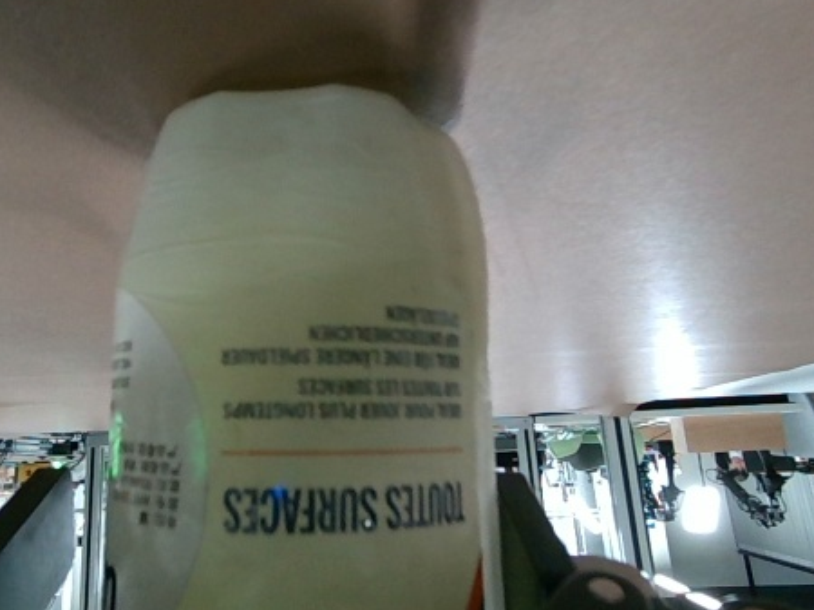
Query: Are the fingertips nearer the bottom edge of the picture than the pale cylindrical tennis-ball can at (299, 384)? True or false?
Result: true
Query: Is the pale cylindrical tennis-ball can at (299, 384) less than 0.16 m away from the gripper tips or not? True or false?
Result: true
